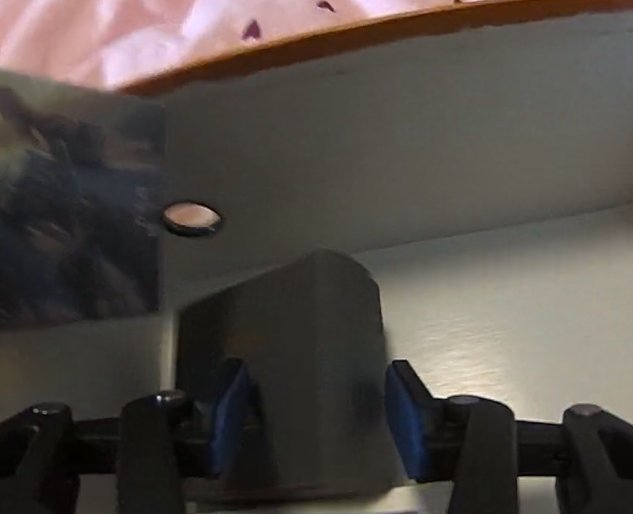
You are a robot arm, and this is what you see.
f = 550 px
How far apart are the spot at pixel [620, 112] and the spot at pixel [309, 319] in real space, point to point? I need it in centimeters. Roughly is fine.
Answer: About 12 centimeters, straight-line.
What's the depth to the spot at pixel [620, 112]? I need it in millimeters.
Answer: Roughly 165 millimeters.
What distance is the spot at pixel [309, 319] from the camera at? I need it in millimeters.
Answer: Estimated at 144 millimeters.
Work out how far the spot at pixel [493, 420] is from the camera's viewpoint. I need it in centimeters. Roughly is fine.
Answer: About 9 centimeters.
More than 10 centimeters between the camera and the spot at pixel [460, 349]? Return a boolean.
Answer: true
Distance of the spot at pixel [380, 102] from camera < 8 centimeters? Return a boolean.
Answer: false
